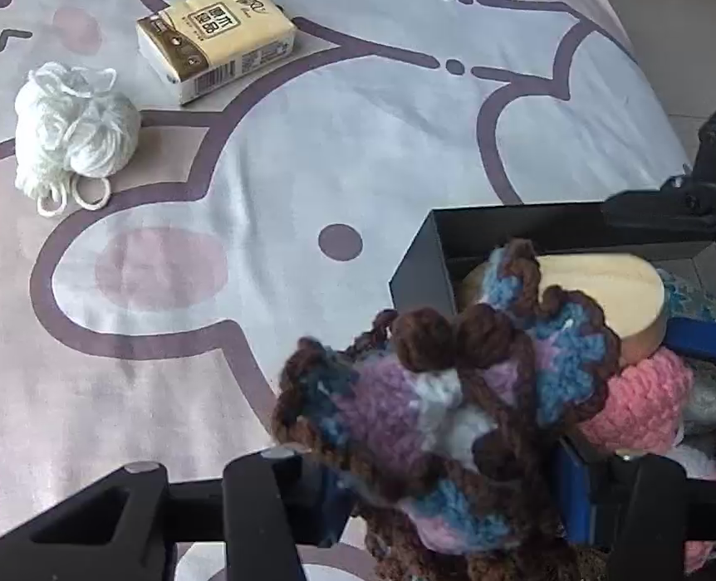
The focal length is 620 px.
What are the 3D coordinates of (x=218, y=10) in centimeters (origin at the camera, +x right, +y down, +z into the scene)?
(-8.2, -15.5, 31.7)

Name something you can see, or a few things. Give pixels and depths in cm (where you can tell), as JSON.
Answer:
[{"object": "white yarn ball", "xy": [71, 127], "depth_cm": 25.2}, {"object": "tissue pack", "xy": [217, 36], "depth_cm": 30.9}, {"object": "block", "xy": [611, 289]}, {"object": "black box", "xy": [424, 251], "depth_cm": 24.4}]

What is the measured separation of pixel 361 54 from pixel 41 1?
21.7 centimetres

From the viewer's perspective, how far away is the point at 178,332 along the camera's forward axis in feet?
0.881

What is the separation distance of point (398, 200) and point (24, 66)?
0.236 metres

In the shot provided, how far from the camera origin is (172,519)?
0.092 meters

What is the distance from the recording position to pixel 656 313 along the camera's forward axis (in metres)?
0.230

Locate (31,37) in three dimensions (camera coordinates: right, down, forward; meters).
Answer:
(-0.205, -0.150, 0.320)

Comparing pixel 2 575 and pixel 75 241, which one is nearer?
pixel 2 575

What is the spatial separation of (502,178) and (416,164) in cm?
5.0

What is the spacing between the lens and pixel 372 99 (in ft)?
1.124

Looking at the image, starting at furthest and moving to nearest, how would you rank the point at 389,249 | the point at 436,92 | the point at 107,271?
1. the point at 436,92
2. the point at 389,249
3. the point at 107,271

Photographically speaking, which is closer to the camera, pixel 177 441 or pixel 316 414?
pixel 316 414

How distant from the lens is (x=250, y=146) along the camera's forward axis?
0.315m

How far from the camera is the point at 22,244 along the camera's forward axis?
0.270 meters

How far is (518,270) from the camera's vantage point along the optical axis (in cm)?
12.6

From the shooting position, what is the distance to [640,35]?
710mm

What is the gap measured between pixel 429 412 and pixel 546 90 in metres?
0.324
